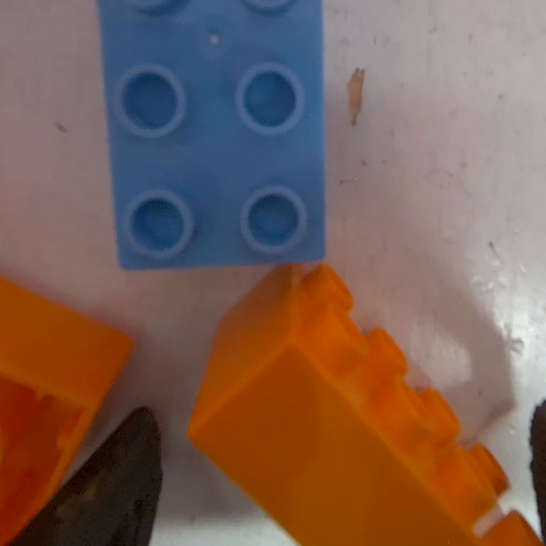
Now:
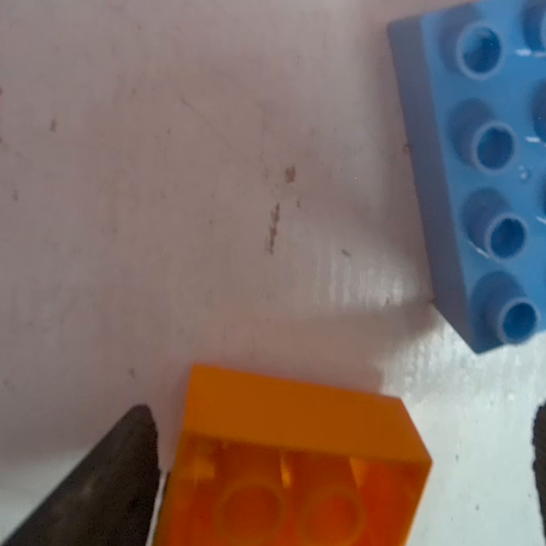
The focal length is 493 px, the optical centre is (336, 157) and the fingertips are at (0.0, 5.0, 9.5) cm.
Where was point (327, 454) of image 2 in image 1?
out of view
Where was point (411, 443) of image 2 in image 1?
[88, 380]
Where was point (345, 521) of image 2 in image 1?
out of view
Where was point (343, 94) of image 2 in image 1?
out of view
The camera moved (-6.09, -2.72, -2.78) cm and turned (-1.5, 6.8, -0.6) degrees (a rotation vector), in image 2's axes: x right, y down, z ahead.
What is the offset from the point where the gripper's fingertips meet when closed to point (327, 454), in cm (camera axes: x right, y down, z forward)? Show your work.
Same point in image 1: out of view, so can't triangulate
Depth by eye ≈ 9.2 cm
Right of the camera ≈ -0.2 cm
Down from the camera ≈ 5.2 cm
From the fingertips = (right, down, depth) − fingertips = (-0.2, 5.2, 9.2) − (0.0, 5.0, 9.5) = (-0.2, 0.2, -0.3) cm
Between the fingers? yes
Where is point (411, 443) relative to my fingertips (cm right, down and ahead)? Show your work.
Same point in image 1: (88, 380)
Lens distortion: small
Corrected for the turn = (88, 380) rotated by (1.5, -6.8, 0.6) degrees = (11, 377)
Disparity in x = 11 − 411 = -400 px
Pixels from centre = 11 − 336 = -325 px
Depth = (focal length × move right − pixels from centre × move ahead) / disparity = (493 × (-6.09) − (-325) × (-2.78)) / (-400) = (-3002.37 − 903.5) / (-400) = -3905.87 / (-400) = 9.8 cm
Right of the camera ≈ 1.5 cm
Down from the camera ≈ 5.3 cm
From the fingertips = (right, down, depth) − fingertips = (1.5, 5.3, 9.8) − (0.0, 5.0, 9.5) = (1.5, 0.3, 0.3) cm
Between the fingers? yes
